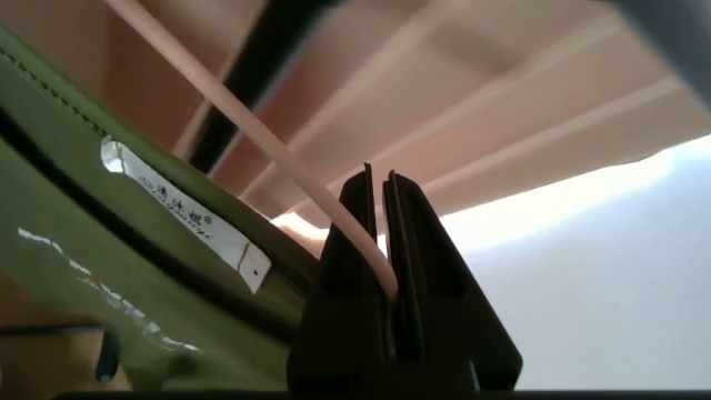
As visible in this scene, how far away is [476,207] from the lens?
0.947m

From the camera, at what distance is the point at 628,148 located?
69.3 cm

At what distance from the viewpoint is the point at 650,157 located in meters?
0.698
